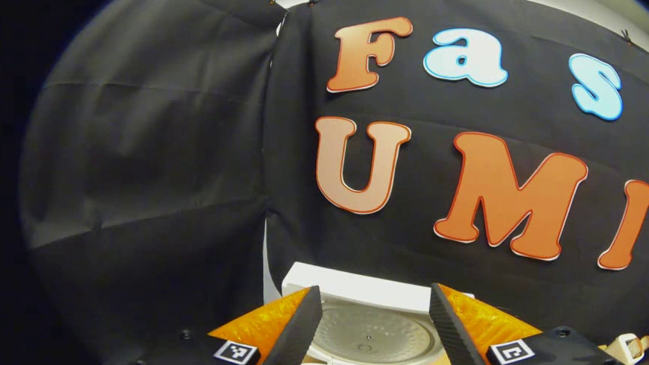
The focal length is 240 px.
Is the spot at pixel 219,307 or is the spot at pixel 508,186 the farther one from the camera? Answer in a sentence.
Of the spot at pixel 219,307 and the spot at pixel 508,186, the one sitting further away is the spot at pixel 219,307.
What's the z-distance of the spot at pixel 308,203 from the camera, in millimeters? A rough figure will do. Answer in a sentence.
The spot at pixel 308,203 appears at a camera distance of 937mm.
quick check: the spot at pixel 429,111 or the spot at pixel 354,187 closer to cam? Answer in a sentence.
Out of the spot at pixel 429,111 and the spot at pixel 354,187, closest to the camera is the spot at pixel 429,111.
